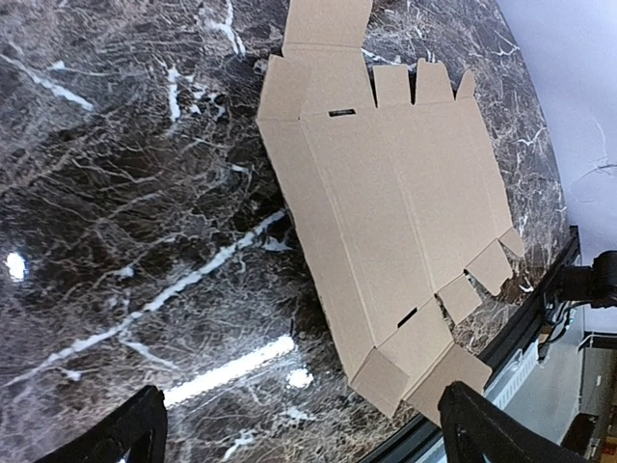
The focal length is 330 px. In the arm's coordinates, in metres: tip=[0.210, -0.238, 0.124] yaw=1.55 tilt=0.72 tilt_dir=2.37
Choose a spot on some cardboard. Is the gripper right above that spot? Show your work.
Cardboard: pixel (390, 180)
Where the gripper would land: (210, 337)
Gap right in the picture ≈ 0.148 m
Gap up in the picture ≈ 0.111 m
Picture right, in the arm's axes = (cos(yaw), sin(yaw)) = (cos(1.55), sin(1.55)) = (0.021, 1.000)
Picture up, in the arm's axes = (-sin(yaw), cos(yaw)) = (-1.000, 0.021)
Move = gap right · picture right + gap up · picture up = 0.148 · (0.021, 1.000) + 0.111 · (-1.000, 0.021) = (-0.108, 0.150) m
Target = tip + move = (0.210, -0.238) + (-0.108, 0.150) = (0.102, -0.088) m
Distance to move = √((-0.108)² + 0.150²) = 0.185 m
Lined up (within 0.02 m)? 0.185 ≥ 0.02, so no
